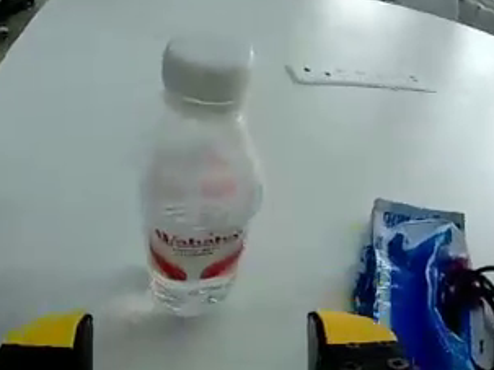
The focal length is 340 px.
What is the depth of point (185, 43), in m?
0.113
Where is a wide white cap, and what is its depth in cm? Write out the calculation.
Location: (202, 69)
Edge pixels: (162, 70), (250, 70)
Apparent size = 250 − 162 = 88 px
True size ≈ 2.9 cm
Depth = focal length × true size ÷ apparent size = 340 × 2.9 ÷ 88 = 11.2 cm
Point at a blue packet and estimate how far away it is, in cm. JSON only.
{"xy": [416, 245], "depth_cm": 22.5}
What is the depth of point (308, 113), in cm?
40.8
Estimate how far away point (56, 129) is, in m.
0.355
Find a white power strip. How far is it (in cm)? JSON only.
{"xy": [305, 74], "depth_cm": 48.2}
